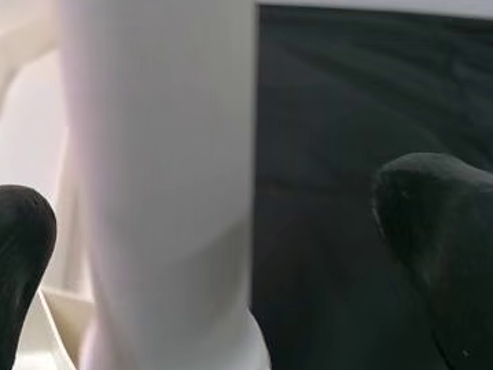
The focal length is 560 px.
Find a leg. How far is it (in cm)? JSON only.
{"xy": [158, 120], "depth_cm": 9.0}
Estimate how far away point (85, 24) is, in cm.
8.5
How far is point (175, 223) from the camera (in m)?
0.098
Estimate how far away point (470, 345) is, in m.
0.073
